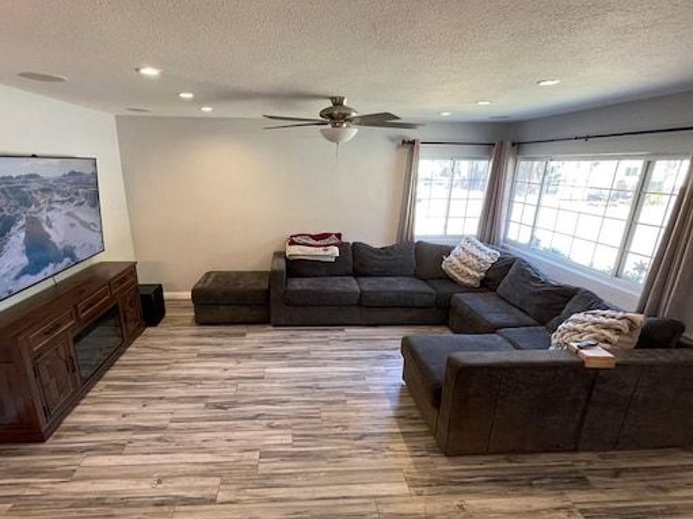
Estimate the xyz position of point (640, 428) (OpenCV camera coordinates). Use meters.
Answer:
(1.87, 1.10, 2.41)

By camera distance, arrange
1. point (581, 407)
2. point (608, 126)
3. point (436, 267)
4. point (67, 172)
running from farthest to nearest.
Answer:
point (436, 267) > point (608, 126) > point (67, 172) > point (581, 407)

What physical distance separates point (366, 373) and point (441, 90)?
2.38 m

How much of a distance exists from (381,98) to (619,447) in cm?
305

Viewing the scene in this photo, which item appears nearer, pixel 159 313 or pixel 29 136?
pixel 29 136

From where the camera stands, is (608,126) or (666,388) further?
(608,126)

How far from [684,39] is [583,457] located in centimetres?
234

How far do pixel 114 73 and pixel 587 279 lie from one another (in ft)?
14.1

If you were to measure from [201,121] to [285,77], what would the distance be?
8.34 ft

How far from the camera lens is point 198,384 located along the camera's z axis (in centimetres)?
284

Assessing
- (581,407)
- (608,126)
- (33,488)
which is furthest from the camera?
(608,126)

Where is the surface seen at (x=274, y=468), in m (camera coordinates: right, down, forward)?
(-0.46, 1.30, 2.08)

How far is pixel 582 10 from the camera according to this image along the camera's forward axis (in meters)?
1.38

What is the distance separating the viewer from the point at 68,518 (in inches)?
65.3

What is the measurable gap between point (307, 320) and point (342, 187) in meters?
1.90

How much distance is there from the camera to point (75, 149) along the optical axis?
3.21 metres

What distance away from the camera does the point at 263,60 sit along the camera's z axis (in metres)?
1.86

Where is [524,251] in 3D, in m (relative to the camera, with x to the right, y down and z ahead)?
(2.24, -0.09, 4.75)

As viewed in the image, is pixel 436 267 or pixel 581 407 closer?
pixel 581 407

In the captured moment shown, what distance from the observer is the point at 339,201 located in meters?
4.84

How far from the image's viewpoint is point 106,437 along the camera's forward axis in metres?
2.21

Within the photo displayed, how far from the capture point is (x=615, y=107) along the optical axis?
3476 mm

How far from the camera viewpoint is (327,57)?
1.85 m
